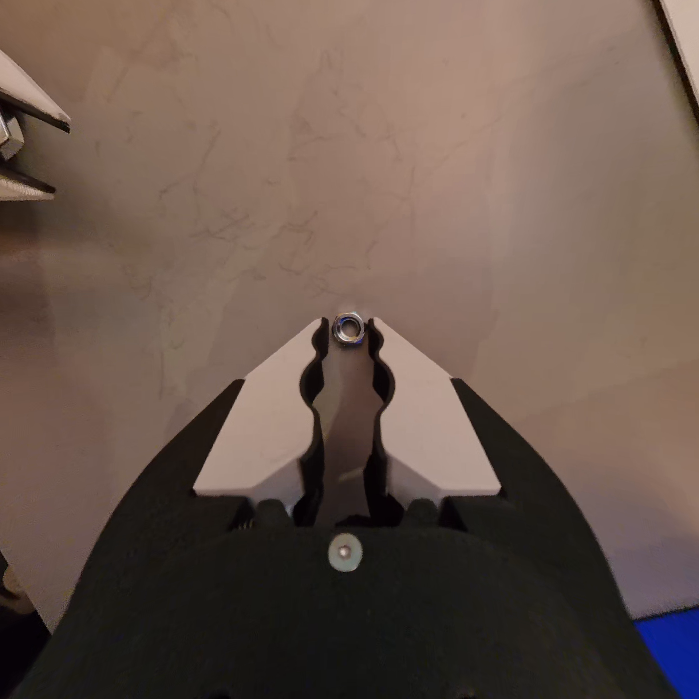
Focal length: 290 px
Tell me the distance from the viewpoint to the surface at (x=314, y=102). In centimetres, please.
14.5
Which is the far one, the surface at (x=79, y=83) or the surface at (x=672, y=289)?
surface at (x=79, y=83)
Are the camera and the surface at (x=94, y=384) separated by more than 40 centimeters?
Nope
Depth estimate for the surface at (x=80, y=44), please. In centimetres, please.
15.5
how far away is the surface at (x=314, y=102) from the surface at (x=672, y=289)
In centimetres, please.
19.2
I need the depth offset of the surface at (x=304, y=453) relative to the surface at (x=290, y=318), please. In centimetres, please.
-9.1
